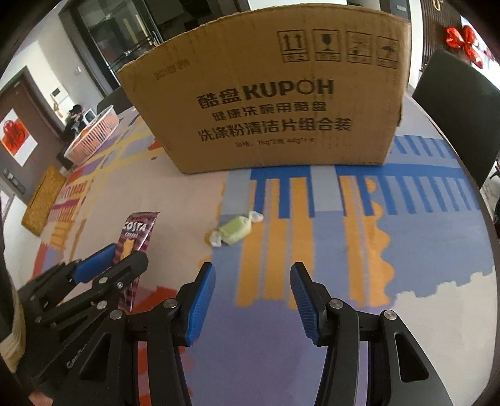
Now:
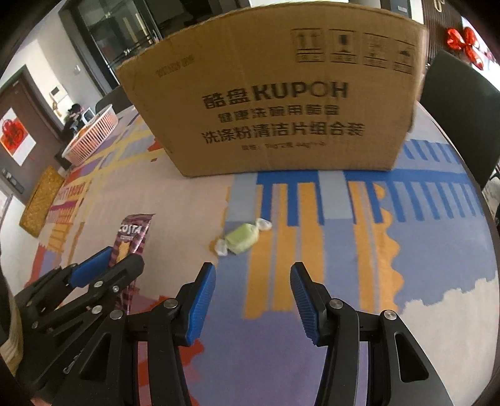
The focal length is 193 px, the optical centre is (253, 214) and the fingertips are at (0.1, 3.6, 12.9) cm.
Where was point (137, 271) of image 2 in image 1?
[141, 268]
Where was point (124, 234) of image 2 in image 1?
[129, 231]
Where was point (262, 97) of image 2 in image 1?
[252, 96]
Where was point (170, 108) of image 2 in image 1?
[168, 109]
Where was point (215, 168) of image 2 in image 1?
[211, 165]
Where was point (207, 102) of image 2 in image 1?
[201, 102]
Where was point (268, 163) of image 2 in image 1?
[261, 159]
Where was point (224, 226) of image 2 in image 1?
[219, 219]
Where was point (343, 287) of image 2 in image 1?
[333, 278]
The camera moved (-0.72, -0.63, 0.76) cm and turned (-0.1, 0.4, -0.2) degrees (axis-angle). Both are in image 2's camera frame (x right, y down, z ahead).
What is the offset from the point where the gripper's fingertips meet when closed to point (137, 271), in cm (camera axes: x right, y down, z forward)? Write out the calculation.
Same point in image 1: (141, 268)
Lens distortion: too large to triangulate
Estimated depth ≈ 13.0 cm
Right of the camera ≈ -9.3 cm
Down from the camera ≈ 4.5 cm
From the fingertips = (right, down, depth) - fingertips = (-9.3, 4.5, 13.0) - (0.1, 3.6, 12.9) = (-9.4, 0.9, 0.1) cm
Would closing now pinch that exact spot? no
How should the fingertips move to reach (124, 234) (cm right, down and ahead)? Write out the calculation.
Same point in image 1: (129, 231)
Lens distortion: too large to triangulate
Estimated depth ≈ 14.7 cm
Right of the camera ≈ -11.7 cm
Down from the camera ≈ 1.8 cm
From the fingertips = (right, down, depth) - fingertips = (-11.7, 1.8, 14.7) - (0.1, 3.6, 12.9) = (-11.8, -1.8, 1.8) cm
Would closing now pinch that exact spot? no
